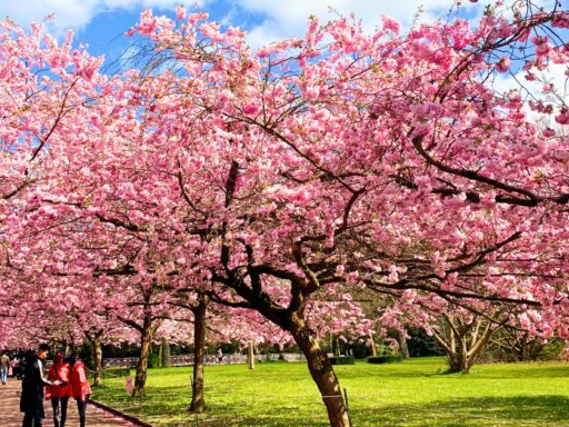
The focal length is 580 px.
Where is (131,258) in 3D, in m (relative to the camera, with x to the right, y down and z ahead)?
(-3.16, 0.93, 11.84)

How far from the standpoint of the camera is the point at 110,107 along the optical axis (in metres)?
11.7

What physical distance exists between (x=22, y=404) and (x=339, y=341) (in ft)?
195

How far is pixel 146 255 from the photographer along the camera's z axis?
1077cm

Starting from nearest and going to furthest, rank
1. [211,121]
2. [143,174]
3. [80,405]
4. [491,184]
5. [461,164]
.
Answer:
[491,184] < [461,164] < [211,121] < [143,174] < [80,405]

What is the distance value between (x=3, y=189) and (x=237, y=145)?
4524 mm

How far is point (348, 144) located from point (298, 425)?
874cm

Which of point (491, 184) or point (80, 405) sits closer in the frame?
point (491, 184)

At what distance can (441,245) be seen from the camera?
31.0 feet

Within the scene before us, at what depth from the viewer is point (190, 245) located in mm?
10538

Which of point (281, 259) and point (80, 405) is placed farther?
point (80, 405)

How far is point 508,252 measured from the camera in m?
9.62

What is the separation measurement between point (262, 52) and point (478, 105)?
337 centimetres

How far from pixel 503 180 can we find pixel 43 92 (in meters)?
9.44

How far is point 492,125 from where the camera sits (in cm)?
551

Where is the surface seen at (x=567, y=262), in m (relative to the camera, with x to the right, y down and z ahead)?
(4.09, 0.72, 8.76)

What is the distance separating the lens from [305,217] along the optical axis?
30.4 feet

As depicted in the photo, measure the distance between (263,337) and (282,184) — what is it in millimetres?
21679

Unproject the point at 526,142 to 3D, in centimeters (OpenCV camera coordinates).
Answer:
(226, -66, 564)

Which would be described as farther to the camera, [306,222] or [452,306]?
[452,306]

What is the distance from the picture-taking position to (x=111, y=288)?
1561cm

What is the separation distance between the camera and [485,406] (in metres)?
17.3

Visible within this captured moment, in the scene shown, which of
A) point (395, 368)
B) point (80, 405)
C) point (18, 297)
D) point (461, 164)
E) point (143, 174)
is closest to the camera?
point (461, 164)
